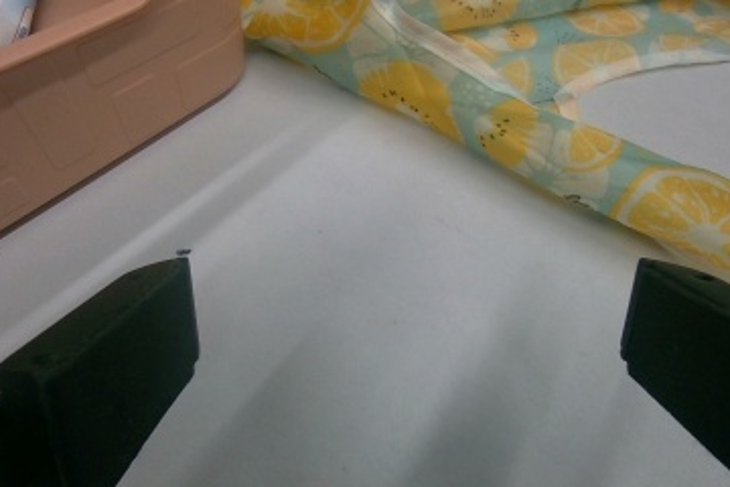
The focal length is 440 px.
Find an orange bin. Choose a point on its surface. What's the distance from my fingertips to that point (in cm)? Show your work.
Where the fingertips would meet: at (406, 273), depth ≈ 11.4 cm
Orange bin: at (63, 112), depth ≈ 12.8 cm
Forward = object depth − fingertip depth = 12.8 − 11.4 = 1.4 cm
Right of the fingertips ≈ -9.9 cm
Down from the fingertips ≈ -4.6 cm
Distance = √(forward² + right² + down²) = √(1.4² + (-9.9)² + (-4.6)²) = 11.0 cm
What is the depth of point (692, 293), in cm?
7.2
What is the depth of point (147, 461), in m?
0.108
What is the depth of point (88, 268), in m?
0.135
